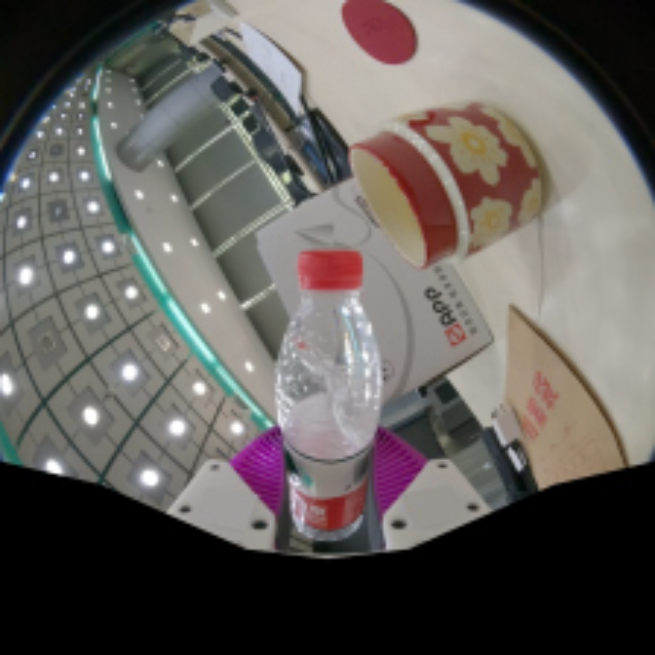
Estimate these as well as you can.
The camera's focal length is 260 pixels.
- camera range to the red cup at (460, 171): 0.08 m
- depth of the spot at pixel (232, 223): 4.85 m
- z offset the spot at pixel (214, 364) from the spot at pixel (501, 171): 3.35 m
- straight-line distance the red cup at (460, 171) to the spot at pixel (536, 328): 0.17 m
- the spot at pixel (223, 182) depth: 4.63 m
